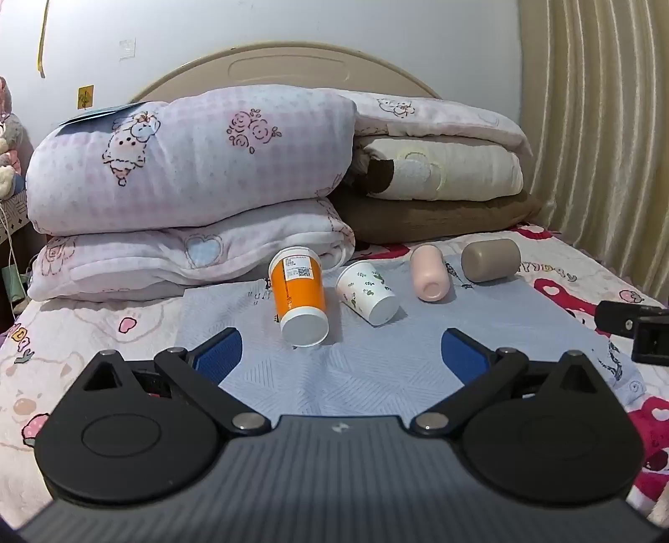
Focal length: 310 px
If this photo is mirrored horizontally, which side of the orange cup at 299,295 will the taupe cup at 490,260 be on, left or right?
left

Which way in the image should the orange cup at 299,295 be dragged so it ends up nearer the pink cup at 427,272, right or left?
right

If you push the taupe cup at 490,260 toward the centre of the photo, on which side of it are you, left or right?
right

